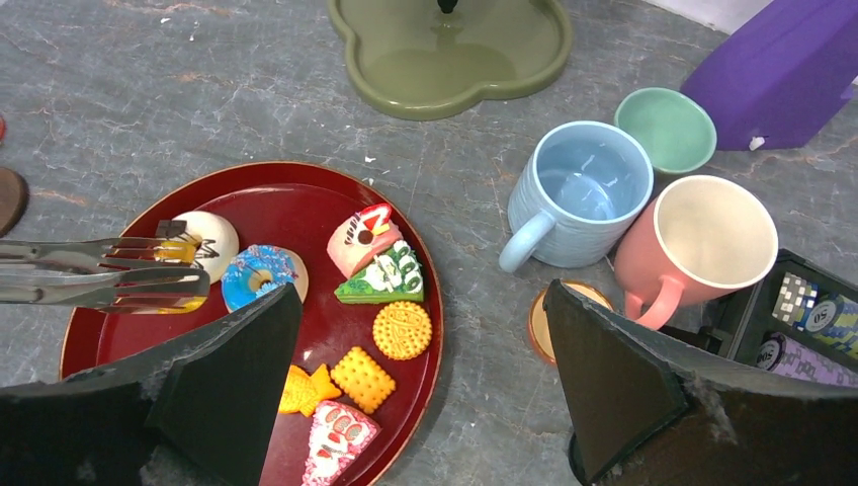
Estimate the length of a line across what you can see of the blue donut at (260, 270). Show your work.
Real size ≈ 5.9 cm
Opposite edges: (222, 288), (289, 256)
Size in pixels = sqrt((289 - 222)^2 + (288 - 256)^2) = 74 px
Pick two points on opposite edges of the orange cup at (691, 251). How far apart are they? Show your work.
Real size ≈ 7.9 cm
Opposite edges: (663, 190), (713, 298)
Size in pixels = sqrt((713 - 663)^2 + (298 - 190)^2) = 119 px
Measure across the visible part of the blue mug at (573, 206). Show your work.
Real size ≈ 12.2 cm
Opposite edges: (544, 263), (616, 128)
Size in pixels = sqrt((616 - 544)^2 + (263 - 128)^2) = 153 px
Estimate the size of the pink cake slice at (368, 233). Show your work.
Real size ≈ 5.9 cm
Opposite edges: (333, 260), (389, 218)
Size in pixels = sqrt((389 - 333)^2 + (260 - 218)^2) = 70 px
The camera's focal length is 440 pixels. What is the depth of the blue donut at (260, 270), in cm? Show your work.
Depth = focal length * real size / size in pixels = 440 * 5.9 / 74 = 35.1 cm
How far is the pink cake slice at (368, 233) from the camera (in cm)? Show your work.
Depth = focal length * real size / size in pixels = 440 * 5.9 / 70 = 37.1 cm
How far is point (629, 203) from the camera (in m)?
0.34
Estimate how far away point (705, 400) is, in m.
0.07
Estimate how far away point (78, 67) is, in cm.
48.1
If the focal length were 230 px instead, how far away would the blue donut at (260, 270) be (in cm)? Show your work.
Depth = focal length * real size / size in pixels = 230 * 5.9 / 74 = 18.3 cm
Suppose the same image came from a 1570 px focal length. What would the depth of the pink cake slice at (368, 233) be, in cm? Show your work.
Depth = focal length * real size / size in pixels = 1570 * 5.9 / 70 = 132.3 cm
